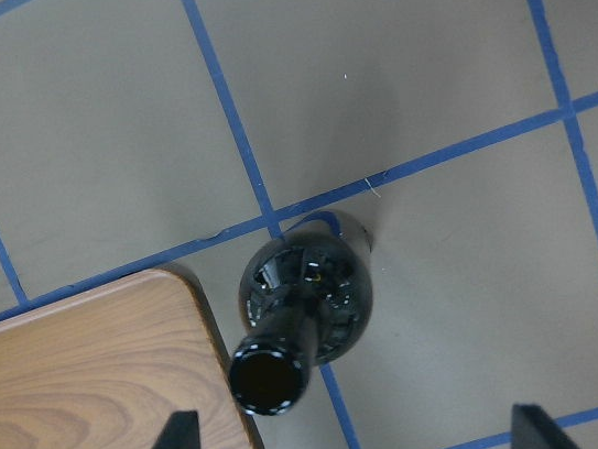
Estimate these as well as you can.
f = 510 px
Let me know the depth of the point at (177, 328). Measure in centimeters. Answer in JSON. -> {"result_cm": 46.5}
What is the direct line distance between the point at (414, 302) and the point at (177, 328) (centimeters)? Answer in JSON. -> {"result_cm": 21.3}
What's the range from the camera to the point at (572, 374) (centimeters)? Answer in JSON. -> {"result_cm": 42.2}
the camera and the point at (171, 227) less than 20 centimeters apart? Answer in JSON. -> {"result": false}
